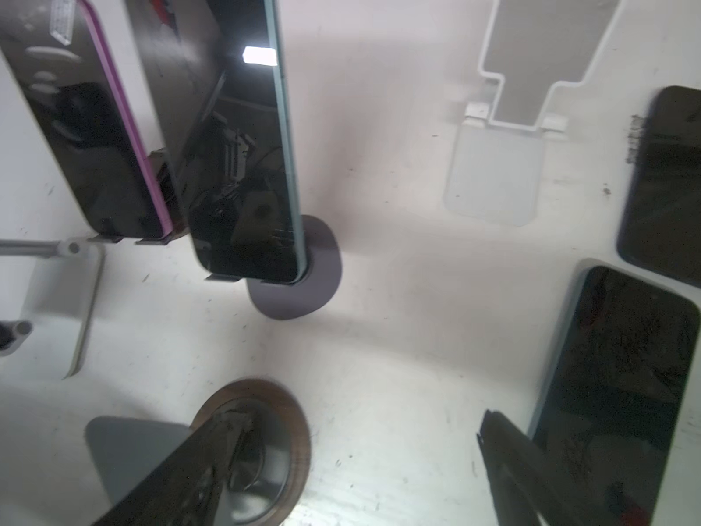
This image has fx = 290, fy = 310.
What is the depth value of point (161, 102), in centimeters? 14.7 cm.
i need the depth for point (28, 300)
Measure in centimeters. 27.4 cm.
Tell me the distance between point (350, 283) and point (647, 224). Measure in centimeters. 22.4 cm.
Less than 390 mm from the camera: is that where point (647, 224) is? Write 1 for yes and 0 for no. 1
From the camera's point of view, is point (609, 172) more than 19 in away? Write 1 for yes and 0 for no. 0
